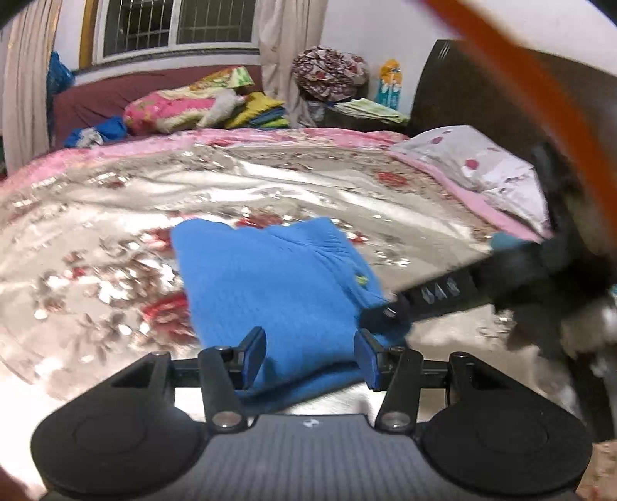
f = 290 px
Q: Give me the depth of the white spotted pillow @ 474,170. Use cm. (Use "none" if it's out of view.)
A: 66.3 centimeters
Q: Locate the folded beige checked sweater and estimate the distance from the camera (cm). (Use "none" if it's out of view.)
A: none
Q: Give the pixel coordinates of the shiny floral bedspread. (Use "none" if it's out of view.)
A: 116,216
